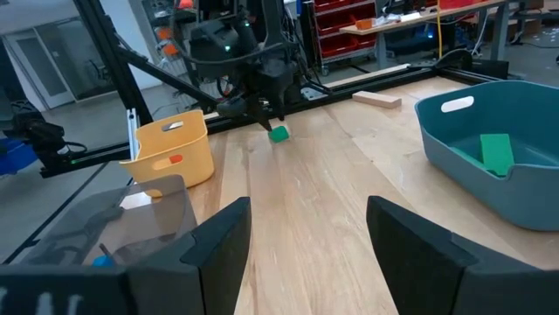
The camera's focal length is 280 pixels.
For the fingertips to be even with the green block at pixel (279, 132), the arm must advance 43.8 centimeters.
In the left-right direction, the green block at pixel (279, 132) is displaced from the claw by 1.4 centimeters to the left.
